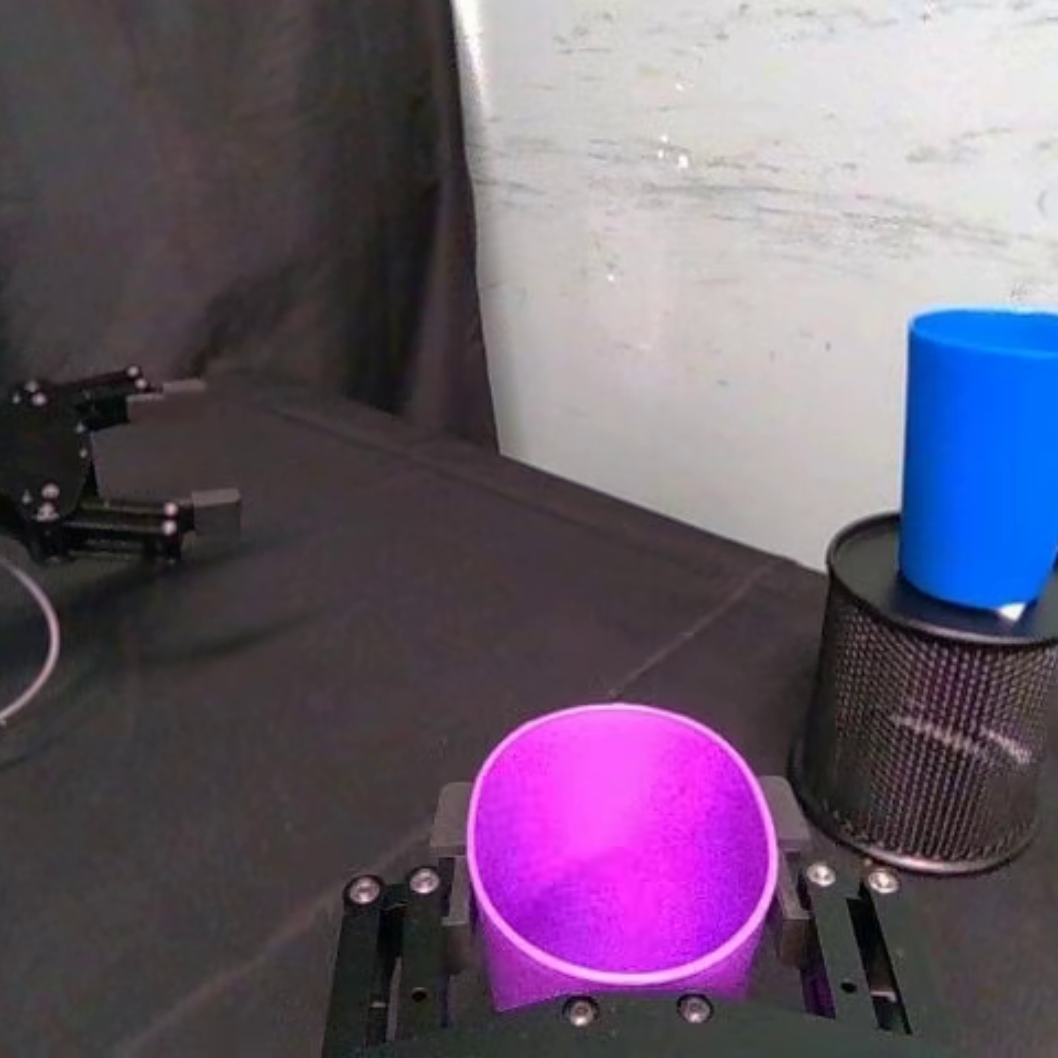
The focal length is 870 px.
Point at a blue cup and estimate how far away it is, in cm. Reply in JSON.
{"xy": [1008, 457], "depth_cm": 24.2}
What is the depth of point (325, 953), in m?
0.271
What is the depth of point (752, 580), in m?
0.474
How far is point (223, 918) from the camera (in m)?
0.284
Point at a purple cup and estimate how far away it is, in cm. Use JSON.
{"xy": [616, 867], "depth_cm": 17.2}
